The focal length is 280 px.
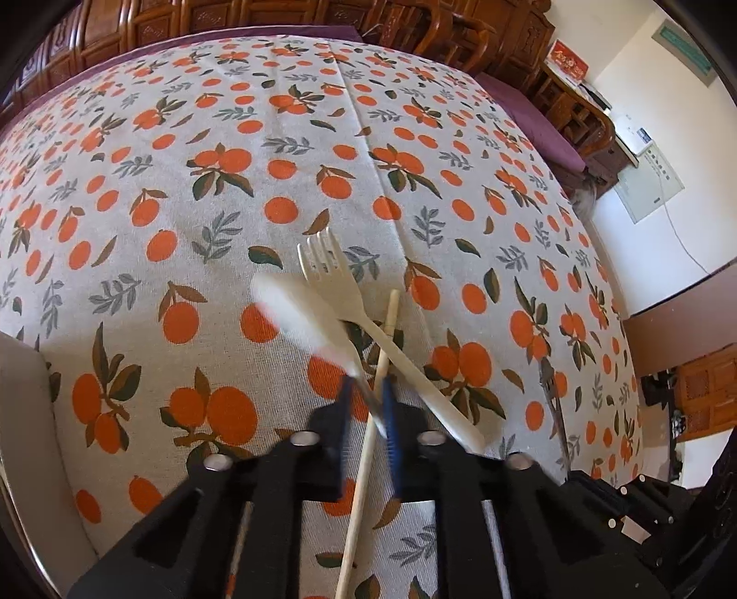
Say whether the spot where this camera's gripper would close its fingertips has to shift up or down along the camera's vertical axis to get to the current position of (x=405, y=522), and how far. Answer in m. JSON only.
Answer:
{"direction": "down", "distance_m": 0.074}

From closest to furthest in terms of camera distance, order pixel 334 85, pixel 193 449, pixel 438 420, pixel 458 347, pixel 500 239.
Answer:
pixel 193 449
pixel 438 420
pixel 458 347
pixel 500 239
pixel 334 85

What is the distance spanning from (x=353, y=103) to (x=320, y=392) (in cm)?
26.0

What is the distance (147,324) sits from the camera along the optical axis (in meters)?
0.11

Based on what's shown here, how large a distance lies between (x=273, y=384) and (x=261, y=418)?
0.056 feet

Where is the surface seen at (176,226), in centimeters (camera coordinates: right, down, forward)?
(-11.3, -5.2, 13.4)

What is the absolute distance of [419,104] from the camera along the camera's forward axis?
0.26m

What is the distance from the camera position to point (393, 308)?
15.3 centimetres

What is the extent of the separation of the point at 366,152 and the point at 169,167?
15.1cm

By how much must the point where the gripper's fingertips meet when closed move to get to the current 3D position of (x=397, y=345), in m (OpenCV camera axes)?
(0.016, -0.018, 0.019)

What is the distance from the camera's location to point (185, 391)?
110mm

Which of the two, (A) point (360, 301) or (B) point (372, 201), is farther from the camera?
(B) point (372, 201)

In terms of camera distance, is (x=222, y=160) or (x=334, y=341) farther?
(x=222, y=160)

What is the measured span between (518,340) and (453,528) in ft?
0.53

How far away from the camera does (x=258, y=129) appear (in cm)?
17.7

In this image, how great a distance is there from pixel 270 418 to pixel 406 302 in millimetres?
95

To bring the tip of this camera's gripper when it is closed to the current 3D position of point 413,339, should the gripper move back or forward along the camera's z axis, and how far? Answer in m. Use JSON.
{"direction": "forward", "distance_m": 0.023}

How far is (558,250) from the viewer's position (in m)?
0.24

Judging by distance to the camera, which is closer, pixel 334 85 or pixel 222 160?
pixel 222 160

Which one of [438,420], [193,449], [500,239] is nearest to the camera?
[193,449]

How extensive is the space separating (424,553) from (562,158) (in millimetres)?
1048

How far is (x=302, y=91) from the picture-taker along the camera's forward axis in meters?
0.21

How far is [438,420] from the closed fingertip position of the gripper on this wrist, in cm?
4.4

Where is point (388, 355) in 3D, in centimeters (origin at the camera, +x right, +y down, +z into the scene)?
(1.0, 2.1, 14.0)

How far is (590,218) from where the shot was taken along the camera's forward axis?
1.20m

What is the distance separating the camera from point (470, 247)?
0.19m

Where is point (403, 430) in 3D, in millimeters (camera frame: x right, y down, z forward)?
(12, 38, 86)
